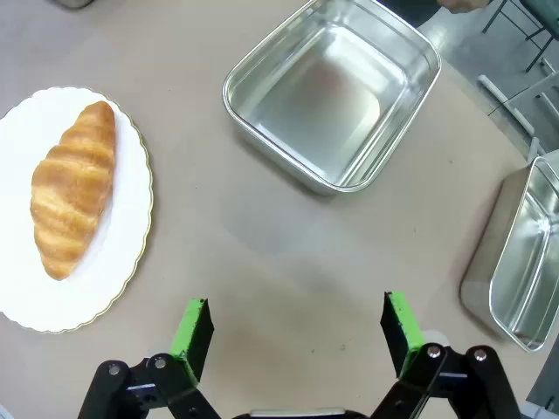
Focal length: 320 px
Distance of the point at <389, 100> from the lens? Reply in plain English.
The point at <389, 100> lies at roughly 11.1 in from the camera.
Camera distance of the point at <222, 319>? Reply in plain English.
In camera coordinates, the point at <222, 319> has a depth of 9.4 in.
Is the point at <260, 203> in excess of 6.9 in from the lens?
yes
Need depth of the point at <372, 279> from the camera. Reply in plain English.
From where the picture was taken, the point at <372, 279> is about 10.1 in away.
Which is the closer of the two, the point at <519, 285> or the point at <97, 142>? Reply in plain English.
Of the point at <519, 285> and the point at <97, 142>, the lower depth value goes to the point at <97, 142>.
